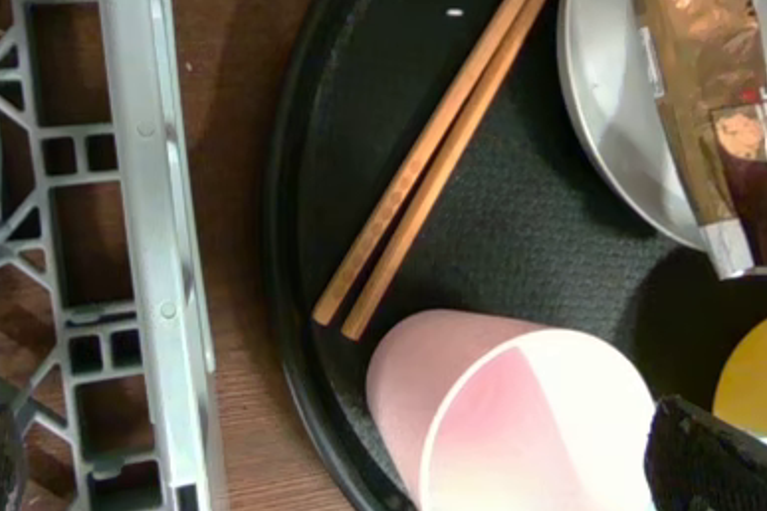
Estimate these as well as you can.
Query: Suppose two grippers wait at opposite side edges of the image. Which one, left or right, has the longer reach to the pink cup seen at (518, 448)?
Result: Left.
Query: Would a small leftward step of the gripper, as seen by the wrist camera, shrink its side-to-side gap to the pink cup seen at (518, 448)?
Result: No.
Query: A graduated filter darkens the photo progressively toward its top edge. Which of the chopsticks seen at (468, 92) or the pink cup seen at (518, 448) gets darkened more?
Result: The chopsticks.
